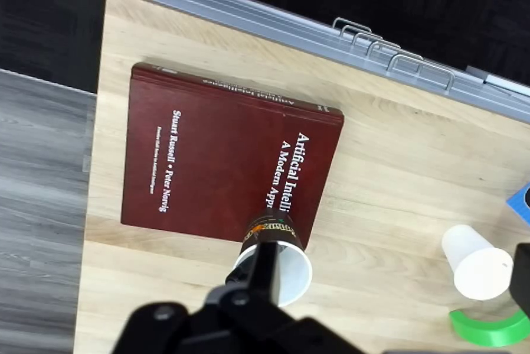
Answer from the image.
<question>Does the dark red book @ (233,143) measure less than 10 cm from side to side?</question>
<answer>no</answer>
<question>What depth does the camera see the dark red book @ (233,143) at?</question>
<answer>around 20.2 in</answer>
